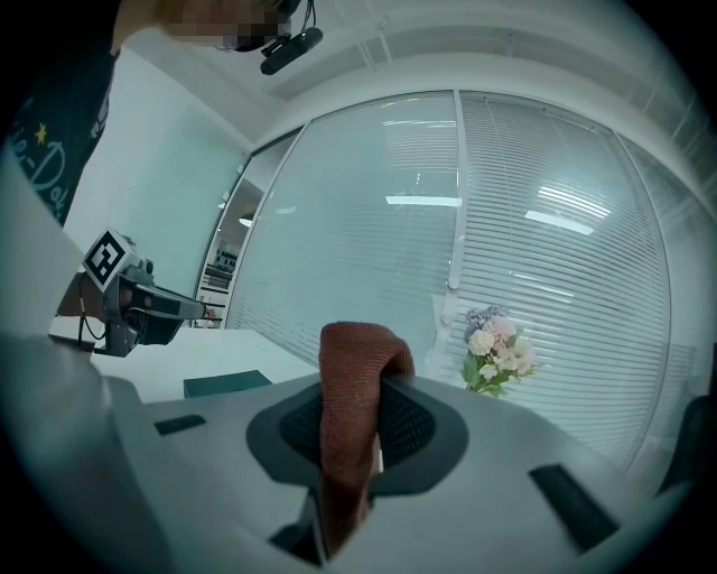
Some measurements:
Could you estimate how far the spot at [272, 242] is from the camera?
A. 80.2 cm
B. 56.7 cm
A
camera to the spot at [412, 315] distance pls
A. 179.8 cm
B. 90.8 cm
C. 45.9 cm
C
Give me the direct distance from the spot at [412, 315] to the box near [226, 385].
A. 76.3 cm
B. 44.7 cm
B
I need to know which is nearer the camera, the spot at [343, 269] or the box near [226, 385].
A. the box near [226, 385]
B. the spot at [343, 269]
A
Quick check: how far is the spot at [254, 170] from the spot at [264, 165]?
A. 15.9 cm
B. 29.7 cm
A
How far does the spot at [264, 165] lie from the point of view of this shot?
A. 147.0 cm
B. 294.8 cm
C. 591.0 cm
A
